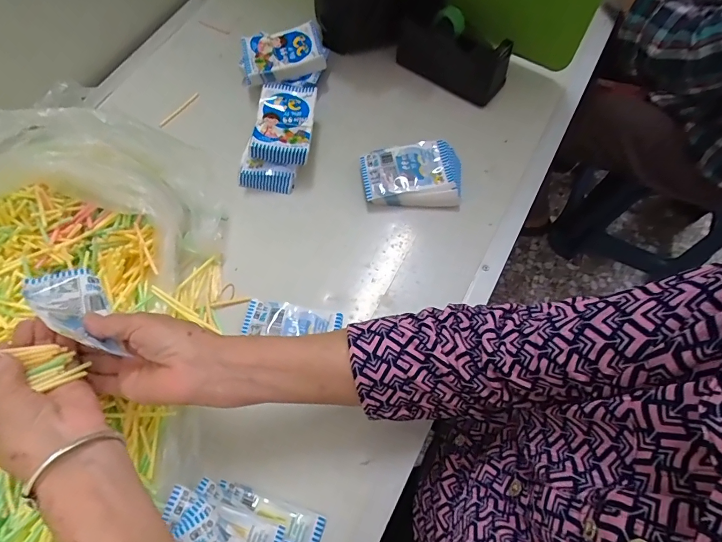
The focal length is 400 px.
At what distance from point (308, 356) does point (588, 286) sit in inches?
41.61

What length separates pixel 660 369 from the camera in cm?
21.1

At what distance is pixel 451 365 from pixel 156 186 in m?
0.362

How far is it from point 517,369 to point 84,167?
1.449ft

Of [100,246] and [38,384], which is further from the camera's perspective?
[100,246]

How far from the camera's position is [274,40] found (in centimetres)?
55.9

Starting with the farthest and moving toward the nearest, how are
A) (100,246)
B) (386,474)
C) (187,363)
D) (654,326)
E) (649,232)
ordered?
(649,232) → (100,246) → (386,474) → (187,363) → (654,326)

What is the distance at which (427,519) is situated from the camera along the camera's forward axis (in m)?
0.415

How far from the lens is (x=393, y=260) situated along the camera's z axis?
1.549 ft

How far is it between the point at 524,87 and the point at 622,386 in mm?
480

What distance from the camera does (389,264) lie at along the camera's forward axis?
47.0cm

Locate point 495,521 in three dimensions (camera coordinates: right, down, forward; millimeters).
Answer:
(96, 180, 290)

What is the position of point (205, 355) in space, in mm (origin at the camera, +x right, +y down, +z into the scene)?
(-115, 63, 301)

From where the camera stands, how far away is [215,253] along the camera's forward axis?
467 mm

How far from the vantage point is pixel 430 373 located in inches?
12.22

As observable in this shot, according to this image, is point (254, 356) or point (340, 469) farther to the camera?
point (340, 469)

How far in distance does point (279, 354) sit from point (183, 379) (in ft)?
0.235

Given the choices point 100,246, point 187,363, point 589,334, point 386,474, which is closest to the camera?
point 589,334

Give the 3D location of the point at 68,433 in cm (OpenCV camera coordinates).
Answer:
(-19.7, 10.9, 27.2)

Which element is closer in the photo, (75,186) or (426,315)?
(426,315)

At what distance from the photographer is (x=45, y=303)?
0.328m

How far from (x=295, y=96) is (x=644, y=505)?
511mm

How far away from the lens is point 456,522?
0.329 m
